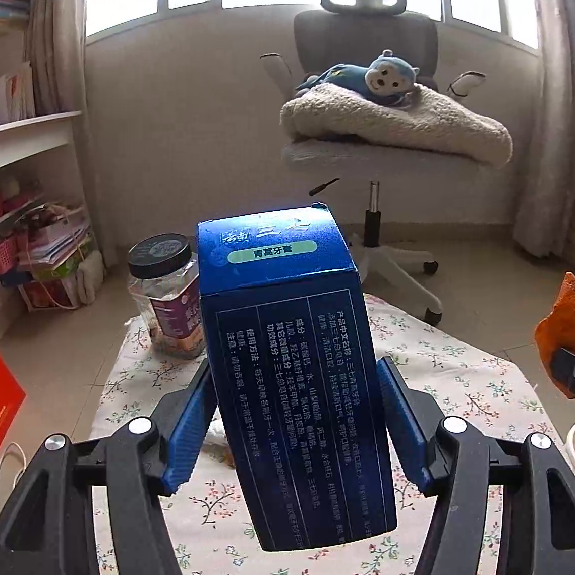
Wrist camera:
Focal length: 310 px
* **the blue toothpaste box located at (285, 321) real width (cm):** 5.5
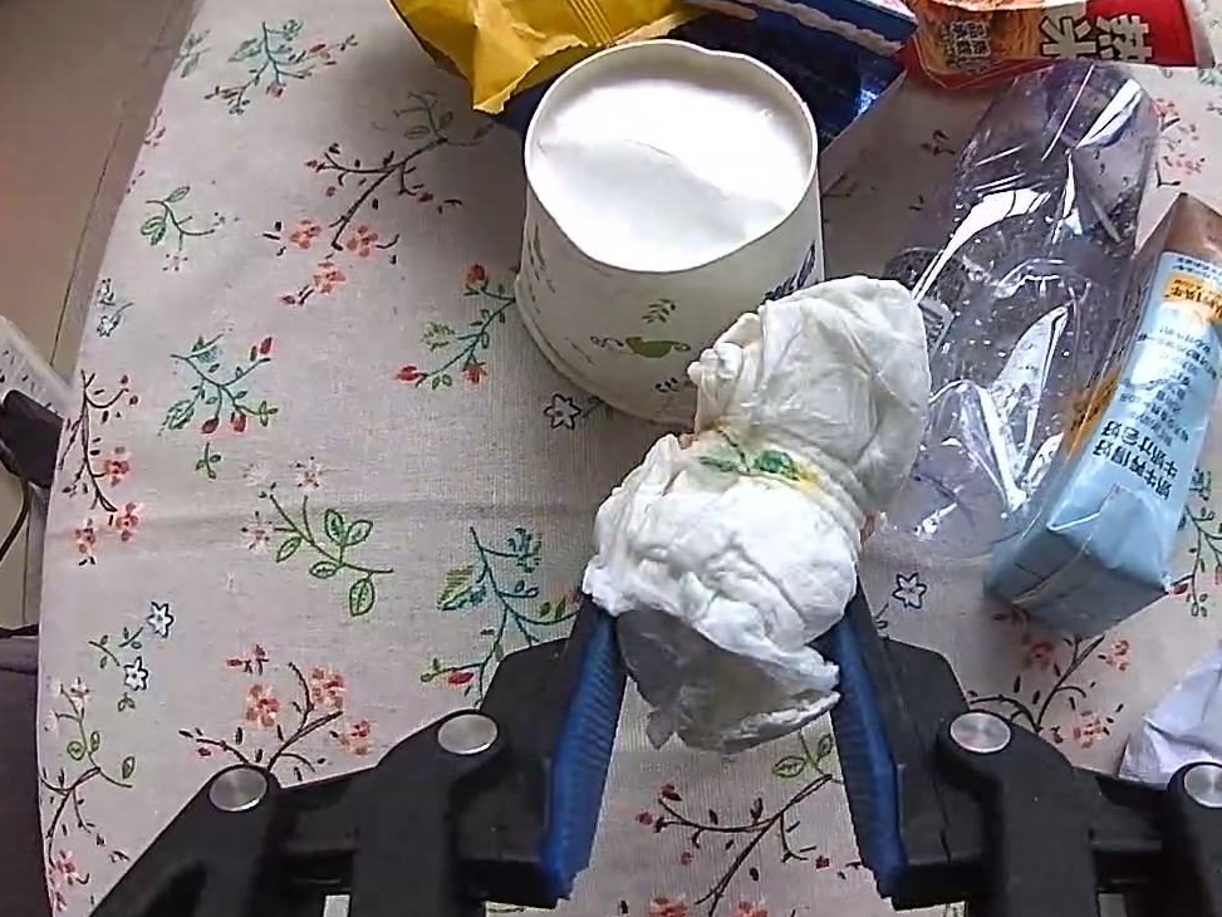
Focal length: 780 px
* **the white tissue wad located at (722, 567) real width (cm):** 3.3
